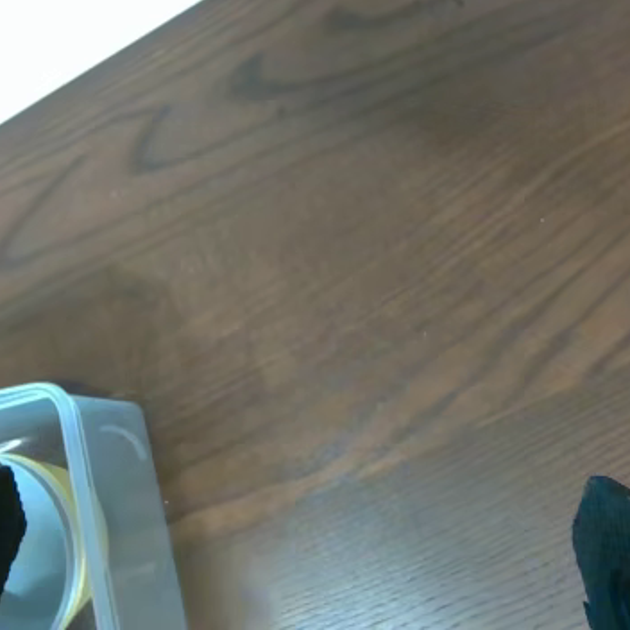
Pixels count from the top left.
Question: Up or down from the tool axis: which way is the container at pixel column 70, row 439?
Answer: down

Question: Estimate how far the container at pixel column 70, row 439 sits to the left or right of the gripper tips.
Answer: left by 110 millimetres

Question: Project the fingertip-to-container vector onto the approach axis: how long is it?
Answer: 161 millimetres

